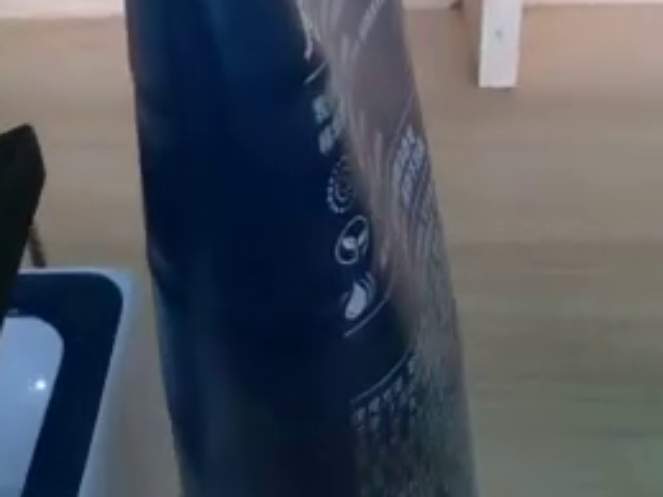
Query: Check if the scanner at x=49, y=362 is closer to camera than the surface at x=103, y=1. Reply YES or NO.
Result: YES
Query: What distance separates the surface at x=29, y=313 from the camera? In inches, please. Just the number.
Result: 7.3
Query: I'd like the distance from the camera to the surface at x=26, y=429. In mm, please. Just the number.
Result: 170
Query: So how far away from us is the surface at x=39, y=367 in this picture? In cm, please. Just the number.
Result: 17.5
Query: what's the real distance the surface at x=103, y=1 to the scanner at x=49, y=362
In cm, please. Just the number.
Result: 36.8
